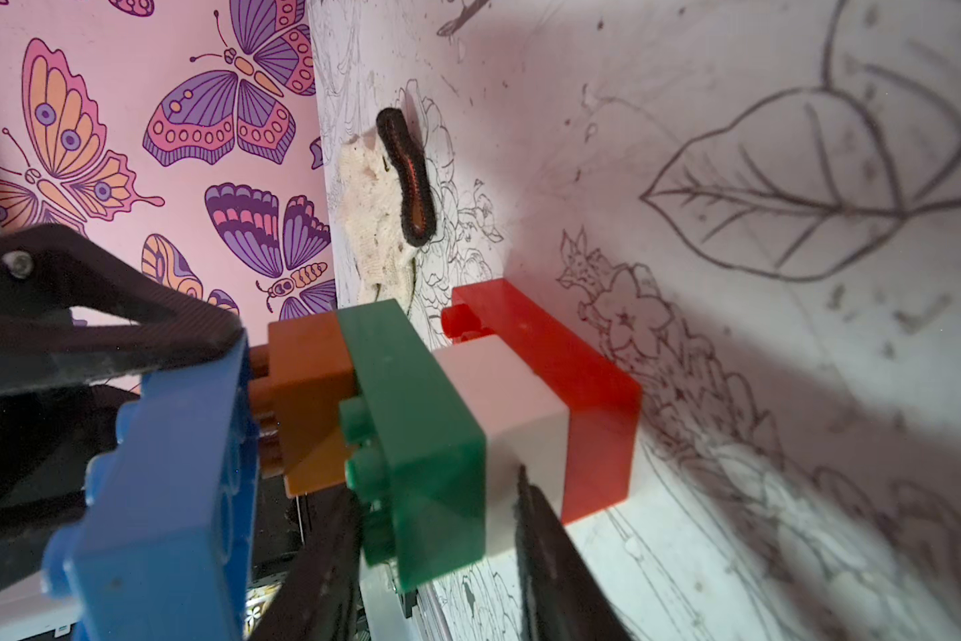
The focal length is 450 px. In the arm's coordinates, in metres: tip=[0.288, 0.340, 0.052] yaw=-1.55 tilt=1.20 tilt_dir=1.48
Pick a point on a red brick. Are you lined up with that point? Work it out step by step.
Red brick: at (584, 408)
Going straight down, the gripper lands at: (440, 514)
Offset right in the image ≈ 0.005 m
Offset up in the image ≈ 0.021 m
Image right, in the arm's axes = (cos(yaw), sin(yaw)) = (cos(-1.55), sin(-1.55)) = (0.021, -1.000)
Image up, in the arm's axes = (-sin(yaw), cos(yaw)) = (1.000, 0.021)
Move = offset right * image right + offset up * image up = 0.005 * (0.021, -1.000) + 0.021 * (1.000, 0.021) = (0.021, -0.005) m
Goal = tip + move = (0.288, 0.340) + (0.021, -0.005) = (0.309, 0.335) m
Length of the move = sqrt(0.021^2 + (-0.005)^2) = 0.022 m
Lined up (within 0.02 m)? 0.022 >= 0.02, so no
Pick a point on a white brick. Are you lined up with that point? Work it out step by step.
White brick: at (501, 414)
Going straight down, the gripper lands at: (440, 514)
Offset right in the image ≈ 0.001 m
Offset up in the image ≈ 0.021 m
Image right, in the arm's axes = (cos(yaw), sin(yaw)) = (cos(-1.55), sin(-1.55)) = (0.021, -1.000)
Image up, in the arm's axes = (-sin(yaw), cos(yaw)) = (1.000, 0.021)
Move = offset right * image right + offset up * image up = 0.001 * (0.021, -1.000) + 0.021 * (1.000, 0.021) = (0.021, -0.001) m
Goal = tip + move = (0.288, 0.340) + (0.021, -0.001) = (0.309, 0.339) m
Length of the move = sqrt(0.021^2 + (-0.001)^2) = 0.021 m
Lined up (within 0.02 m)? 0.021 >= 0.02, so no
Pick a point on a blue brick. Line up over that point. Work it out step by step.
Blue brick: at (160, 490)
Going straight down, the gripper lands at: (440, 514)
Offset right in the image ≈ -0.007 m
Offset up in the image ≈ 0.017 m
Image right, in the arm's axes = (cos(yaw), sin(yaw)) = (cos(-1.55), sin(-1.55)) = (0.021, -1.000)
Image up, in the arm's axes = (-sin(yaw), cos(yaw)) = (1.000, 0.021)
Move = offset right * image right + offset up * image up = -0.007 * (0.021, -1.000) + 0.017 * (1.000, 0.021) = (0.017, 0.007) m
Goal = tip + move = (0.288, 0.340) + (0.017, 0.007) = (0.305, 0.347) m
Length of the move = sqrt(0.017^2 + 0.007^2) = 0.018 m
Already lined up (within 0.02 m)? 0.018 < 0.02, so yes
